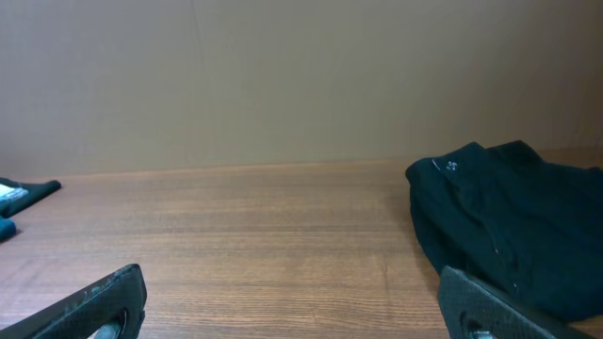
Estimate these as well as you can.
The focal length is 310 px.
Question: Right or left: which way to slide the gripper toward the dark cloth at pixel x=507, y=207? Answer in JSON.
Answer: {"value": "right"}

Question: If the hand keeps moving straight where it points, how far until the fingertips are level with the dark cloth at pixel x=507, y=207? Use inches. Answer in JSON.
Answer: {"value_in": 8.6}

